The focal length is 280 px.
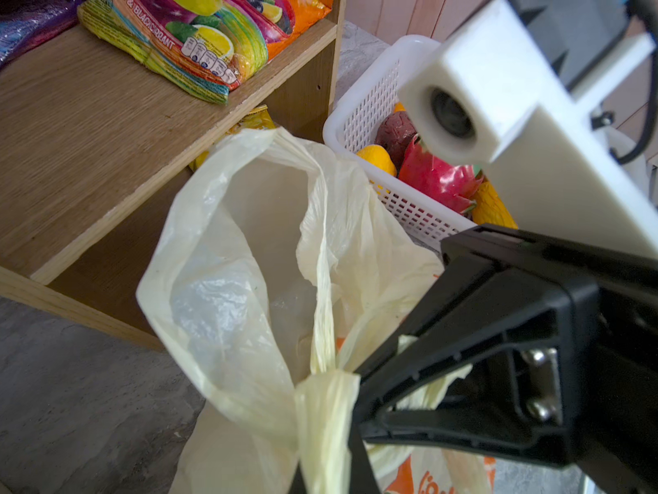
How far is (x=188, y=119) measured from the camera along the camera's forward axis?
0.200 meters

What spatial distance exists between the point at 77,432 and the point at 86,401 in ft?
0.079

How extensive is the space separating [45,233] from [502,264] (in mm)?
225

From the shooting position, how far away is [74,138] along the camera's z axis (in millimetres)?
182

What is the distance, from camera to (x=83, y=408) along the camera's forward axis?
0.855 ft

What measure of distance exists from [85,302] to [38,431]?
177 mm

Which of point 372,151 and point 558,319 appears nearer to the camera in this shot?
point 558,319

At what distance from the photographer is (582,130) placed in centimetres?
7.0

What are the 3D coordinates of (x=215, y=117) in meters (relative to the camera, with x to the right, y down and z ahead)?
(-0.082, -0.087, 0.204)

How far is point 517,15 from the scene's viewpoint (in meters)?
0.065

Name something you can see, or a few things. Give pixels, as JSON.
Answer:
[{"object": "twisted handle strand", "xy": [324, 411]}]

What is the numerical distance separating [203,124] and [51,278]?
124mm

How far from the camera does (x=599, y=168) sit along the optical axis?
0.236ft

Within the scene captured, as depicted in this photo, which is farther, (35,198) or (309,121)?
(309,121)

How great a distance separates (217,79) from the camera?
197 mm

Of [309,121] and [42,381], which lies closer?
[42,381]

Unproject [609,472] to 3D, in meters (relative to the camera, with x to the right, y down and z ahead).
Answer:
(0.086, 0.065, 0.082)

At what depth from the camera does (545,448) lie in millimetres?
96
